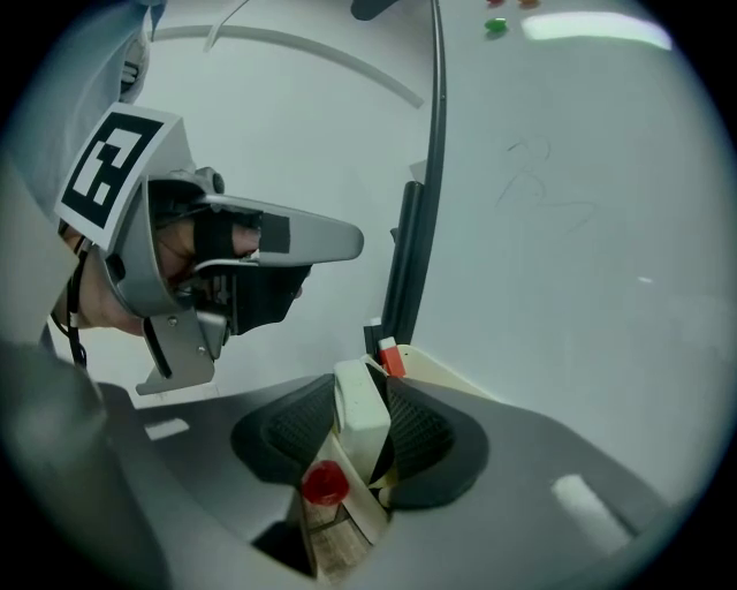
Can you tell if the spot at <410, 225> is more than 40 centimeters away from the camera?
Options: Yes | No
No
How far away from the viewer does the spot at <461, 218> sit?
Options: 9 centimeters | 13 centimeters | 18 centimeters | 26 centimeters
13 centimeters
delta depth the spot at <291, 180> vs the spot at <478, 213>?
Options: 33 centimeters | 49 centimeters | 22 centimeters
49 centimeters
Tell me which of the spot at <228, 242> and the spot at <380, 233> sits nearer to the lens.
Options: the spot at <228, 242> | the spot at <380, 233>
the spot at <228, 242>
Does the spot at <367, 252> sit beyond the 40 centimeters mark from the camera?
Options: Yes | No
Yes
